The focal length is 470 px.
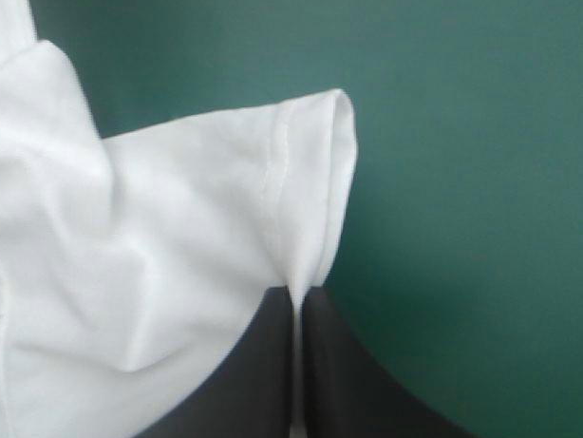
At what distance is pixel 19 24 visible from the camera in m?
0.17

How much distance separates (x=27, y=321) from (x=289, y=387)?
109mm

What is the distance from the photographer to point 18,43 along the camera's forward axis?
0.17 meters

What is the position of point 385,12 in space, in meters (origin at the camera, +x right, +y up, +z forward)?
(0.031, 0.069, 0.155)

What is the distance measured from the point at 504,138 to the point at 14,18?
0.18 m

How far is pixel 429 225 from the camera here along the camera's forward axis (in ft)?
0.53

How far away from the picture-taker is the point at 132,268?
15.6 centimetres

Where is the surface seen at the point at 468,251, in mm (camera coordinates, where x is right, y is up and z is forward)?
(60, -11, 160)

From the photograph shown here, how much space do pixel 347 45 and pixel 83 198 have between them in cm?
10.3

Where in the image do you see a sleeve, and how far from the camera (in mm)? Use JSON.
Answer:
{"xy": [224, 181], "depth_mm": 154}

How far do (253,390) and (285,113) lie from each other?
95 mm

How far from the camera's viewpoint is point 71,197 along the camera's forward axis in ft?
0.51

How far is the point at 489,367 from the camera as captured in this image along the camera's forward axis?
0.16 metres

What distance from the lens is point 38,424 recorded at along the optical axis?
6.39 inches

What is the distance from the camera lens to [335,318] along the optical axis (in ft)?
0.33
